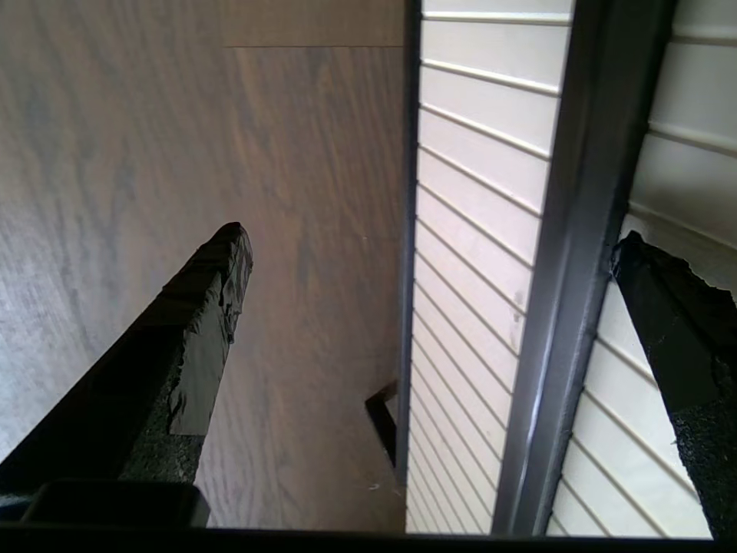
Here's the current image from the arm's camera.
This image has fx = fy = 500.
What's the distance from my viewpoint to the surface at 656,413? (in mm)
roughly 128 millimetres

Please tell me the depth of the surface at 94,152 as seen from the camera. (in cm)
roughly 34.2 centimetres

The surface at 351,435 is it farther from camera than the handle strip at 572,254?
yep

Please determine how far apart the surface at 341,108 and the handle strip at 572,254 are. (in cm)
roughly 27.2 centimetres

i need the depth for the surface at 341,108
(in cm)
roughly 37.5 centimetres

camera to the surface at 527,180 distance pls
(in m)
roughly 0.177 metres

